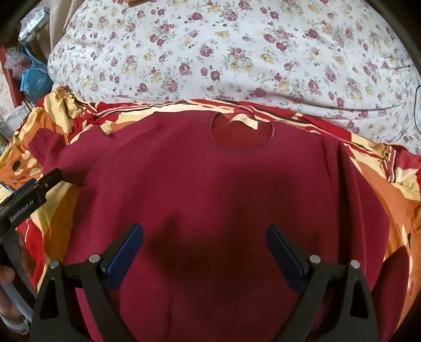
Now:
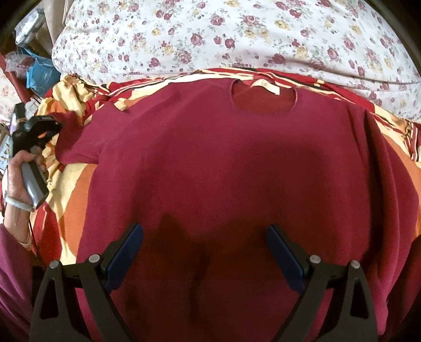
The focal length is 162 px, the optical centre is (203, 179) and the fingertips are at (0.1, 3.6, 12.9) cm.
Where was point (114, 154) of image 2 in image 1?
[98, 179]
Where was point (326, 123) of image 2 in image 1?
[299, 157]
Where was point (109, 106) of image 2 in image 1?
[96, 129]
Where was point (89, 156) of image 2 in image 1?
[75, 178]
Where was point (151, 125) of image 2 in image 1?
[134, 154]
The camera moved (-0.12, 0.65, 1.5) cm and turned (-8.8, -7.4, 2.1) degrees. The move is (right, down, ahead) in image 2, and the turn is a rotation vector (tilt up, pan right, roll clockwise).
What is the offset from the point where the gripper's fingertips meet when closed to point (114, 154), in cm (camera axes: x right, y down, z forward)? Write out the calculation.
Same point in image 1: (98, 179)
Lens distortion: too large to triangulate
Depth ≈ 17.3 cm
Right of the camera ≈ -10.8 cm
Down from the camera ≈ -3.1 cm
From the fingertips = (right, down, depth) - fingertips = (-10.8, -3.1, 17.3) - (0.1, 3.6, 12.9) = (-10.9, -6.7, 4.4) cm
Would closing now pinch that exact spot? no
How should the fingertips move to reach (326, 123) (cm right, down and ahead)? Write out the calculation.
Same point in image 1: (299, 157)
Lens distortion: too large to triangulate
Depth ≈ 14.7 cm
Right of the camera ≈ 15.1 cm
Down from the camera ≈ -6.9 cm
From the fingertips = (right, down, depth) - fingertips = (15.1, -6.9, 14.7) - (0.1, 3.6, 12.9) = (15.0, -10.5, 1.8) cm
Would closing now pinch that exact spot? no
